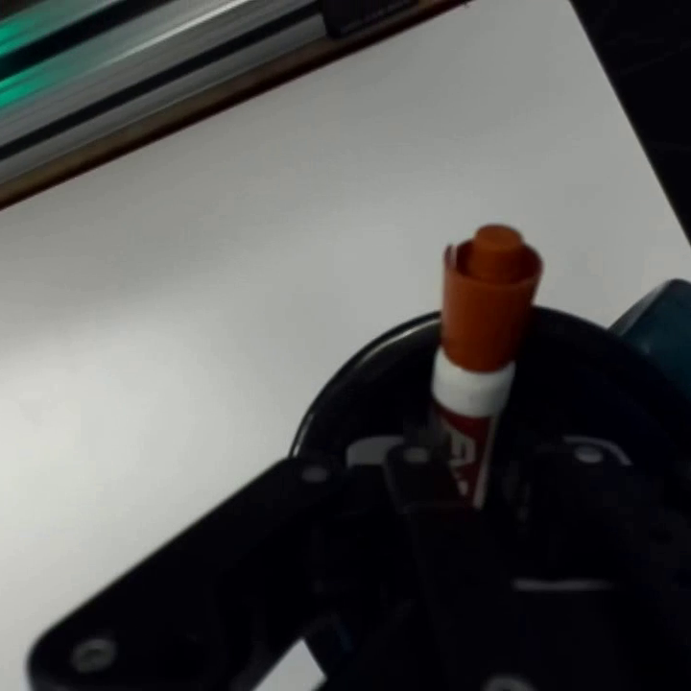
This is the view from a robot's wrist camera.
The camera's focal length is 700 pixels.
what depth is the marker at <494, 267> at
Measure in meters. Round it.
0.13 m.
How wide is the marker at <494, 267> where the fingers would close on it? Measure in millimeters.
I'd estimate 17 mm.
